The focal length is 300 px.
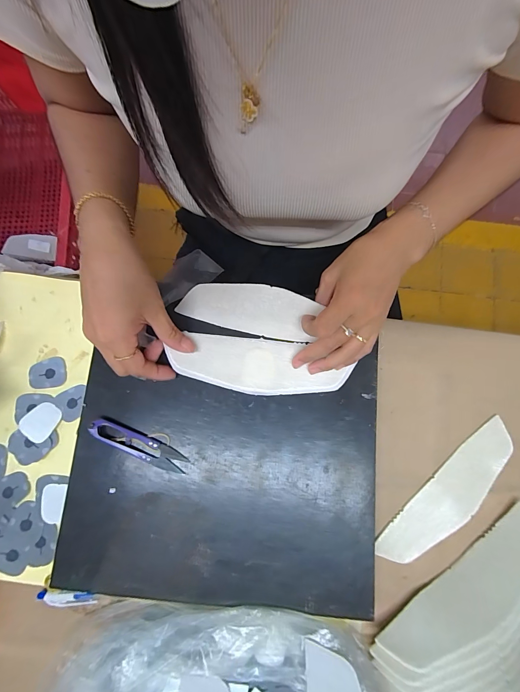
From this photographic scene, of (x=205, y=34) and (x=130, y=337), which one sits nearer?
(x=205, y=34)

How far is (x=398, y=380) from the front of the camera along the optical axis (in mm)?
332

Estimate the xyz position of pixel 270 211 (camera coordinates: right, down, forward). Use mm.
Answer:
(10, -117, 265)

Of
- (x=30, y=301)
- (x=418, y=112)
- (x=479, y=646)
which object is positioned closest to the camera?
(x=418, y=112)

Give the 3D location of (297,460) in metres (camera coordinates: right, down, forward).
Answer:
(0.038, 0.114, 0.297)

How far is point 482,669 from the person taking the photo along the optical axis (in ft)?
0.79

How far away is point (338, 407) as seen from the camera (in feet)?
1.00

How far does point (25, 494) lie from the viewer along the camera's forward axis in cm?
32.2

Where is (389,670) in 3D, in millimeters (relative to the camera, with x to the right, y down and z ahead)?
(117, 293, 261)

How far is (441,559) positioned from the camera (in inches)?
11.53

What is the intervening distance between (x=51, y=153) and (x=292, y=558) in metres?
1.09

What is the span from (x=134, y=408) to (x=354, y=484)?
23.4 cm

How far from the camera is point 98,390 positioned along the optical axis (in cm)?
31.9

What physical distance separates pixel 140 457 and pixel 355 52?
348 millimetres

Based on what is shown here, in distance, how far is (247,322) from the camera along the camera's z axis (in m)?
0.32

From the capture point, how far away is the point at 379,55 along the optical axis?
0.17 m

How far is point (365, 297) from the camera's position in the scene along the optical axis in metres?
0.25

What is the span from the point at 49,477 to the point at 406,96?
445 mm

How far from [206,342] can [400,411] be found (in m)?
0.22

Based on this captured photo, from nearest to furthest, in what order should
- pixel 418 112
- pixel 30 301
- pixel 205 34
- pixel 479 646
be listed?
pixel 205 34 → pixel 418 112 → pixel 479 646 → pixel 30 301

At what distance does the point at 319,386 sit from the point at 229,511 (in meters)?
0.15

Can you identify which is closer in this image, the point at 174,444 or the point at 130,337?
the point at 130,337

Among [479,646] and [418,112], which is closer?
[418,112]
